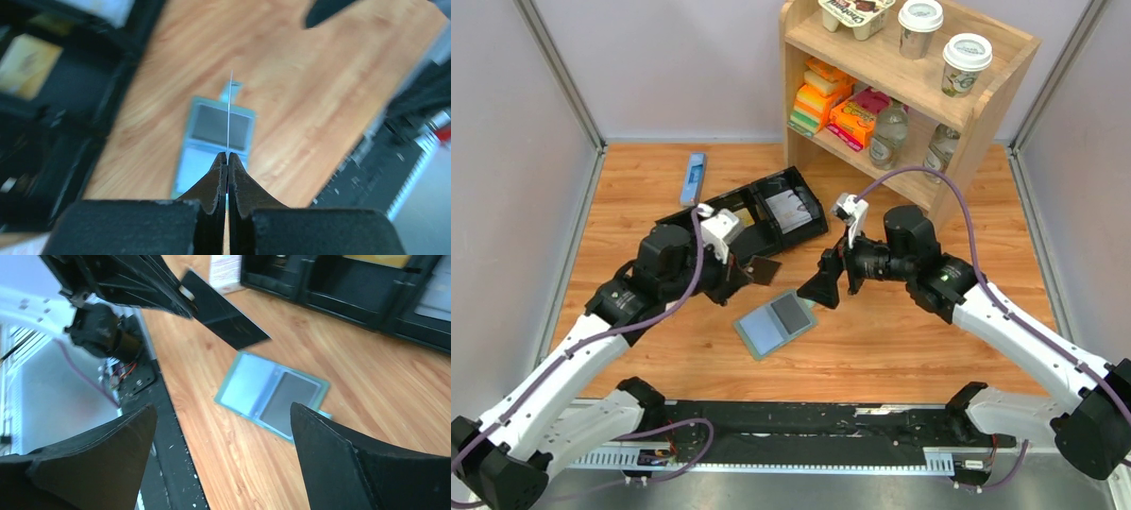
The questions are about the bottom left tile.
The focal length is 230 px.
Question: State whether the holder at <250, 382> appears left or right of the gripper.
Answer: right

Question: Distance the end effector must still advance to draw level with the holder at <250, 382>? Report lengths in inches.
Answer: 6.2

